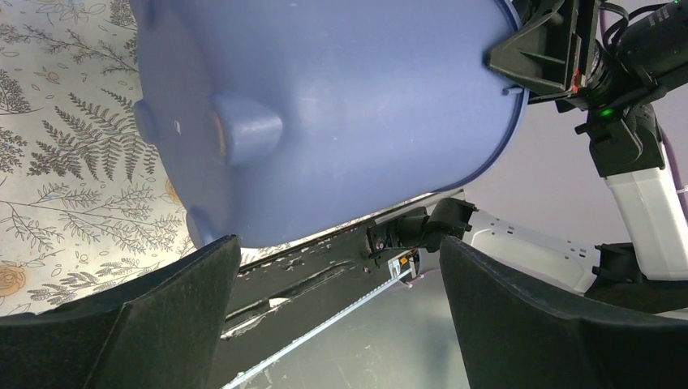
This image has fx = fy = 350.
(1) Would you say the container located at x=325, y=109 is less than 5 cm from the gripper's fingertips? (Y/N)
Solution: N
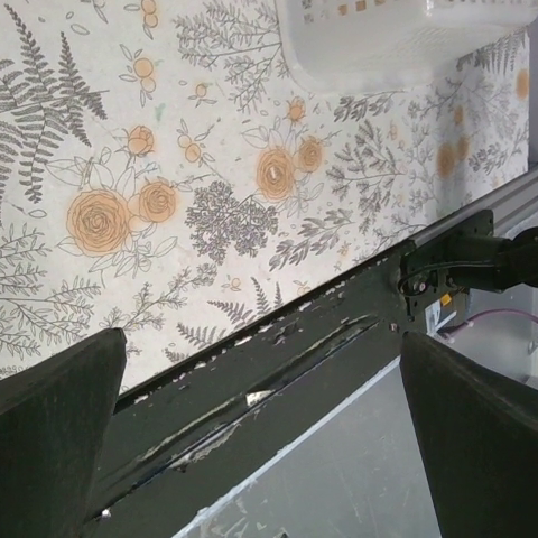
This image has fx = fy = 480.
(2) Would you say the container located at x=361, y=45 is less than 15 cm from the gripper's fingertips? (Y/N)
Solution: N
